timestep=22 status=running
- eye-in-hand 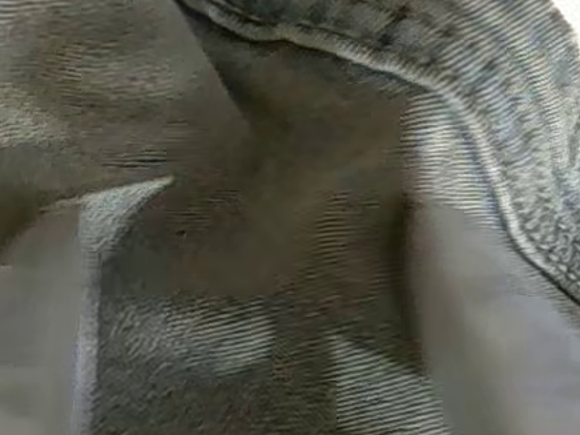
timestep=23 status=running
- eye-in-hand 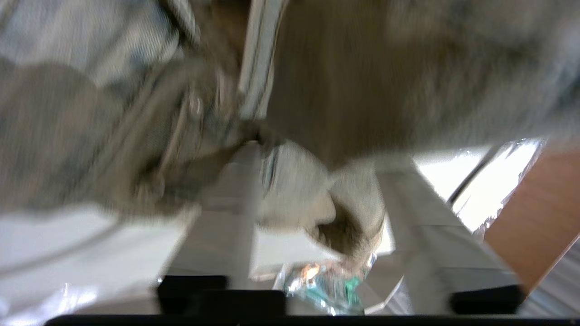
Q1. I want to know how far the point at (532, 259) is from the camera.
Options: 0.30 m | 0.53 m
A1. 0.53 m

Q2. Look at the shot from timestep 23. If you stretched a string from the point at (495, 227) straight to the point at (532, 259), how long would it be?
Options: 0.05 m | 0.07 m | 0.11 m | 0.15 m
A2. 0.07 m

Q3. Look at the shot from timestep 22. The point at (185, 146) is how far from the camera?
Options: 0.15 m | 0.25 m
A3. 0.15 m

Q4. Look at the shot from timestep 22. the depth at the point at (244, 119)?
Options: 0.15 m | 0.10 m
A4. 0.15 m

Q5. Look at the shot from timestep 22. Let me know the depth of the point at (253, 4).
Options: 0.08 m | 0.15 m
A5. 0.15 m

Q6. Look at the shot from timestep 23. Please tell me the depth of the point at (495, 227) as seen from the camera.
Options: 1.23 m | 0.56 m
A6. 0.56 m

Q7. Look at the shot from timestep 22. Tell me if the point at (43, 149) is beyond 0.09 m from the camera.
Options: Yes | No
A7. Yes

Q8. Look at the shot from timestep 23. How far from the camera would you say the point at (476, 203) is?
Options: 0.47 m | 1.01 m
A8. 0.47 m

